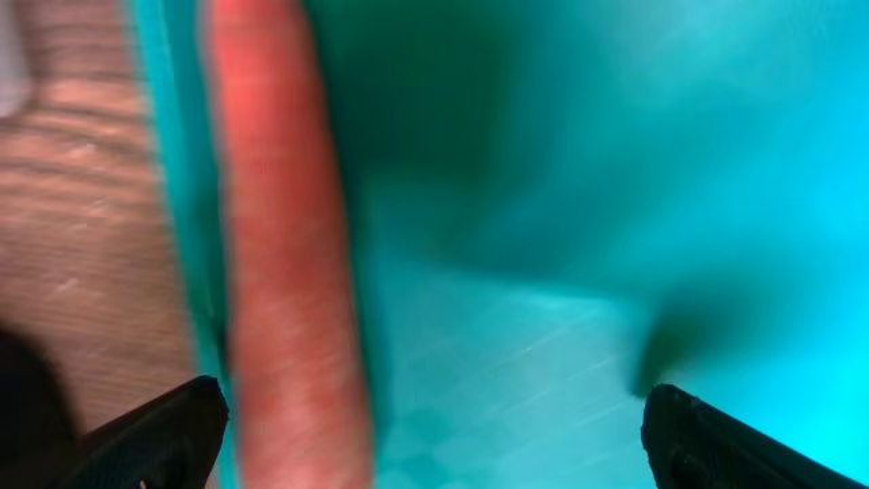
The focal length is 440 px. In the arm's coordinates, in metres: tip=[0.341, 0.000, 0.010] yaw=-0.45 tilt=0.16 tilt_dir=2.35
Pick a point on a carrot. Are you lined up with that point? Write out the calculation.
Carrot: at (296, 364)
Going straight down, the gripper lands at: (440, 362)
Gap right in the image ≈ -0.026 m
Gap up in the image ≈ 0.012 m
Image right, in the arm's axes = (cos(yaw), sin(yaw)) = (cos(-0.45), sin(-0.45)) = (0.900, -0.435)
Image up, in the arm's axes = (-sin(yaw), cos(yaw)) = (0.435, 0.900)
Move = gap right × image right + gap up × image up = -0.026 × (0.900, -0.435) + 0.012 × (0.435, 0.900) = (-0.018, 0.022) m
Target = tip + move = (0.341, 0.000) + (-0.018, 0.022) = (0.323, 0.022) m
Distance to move = √((-0.018)² + 0.022²) = 0.028 m
Lined up (within 0.02 m)? 0.028 ≥ 0.02, so no
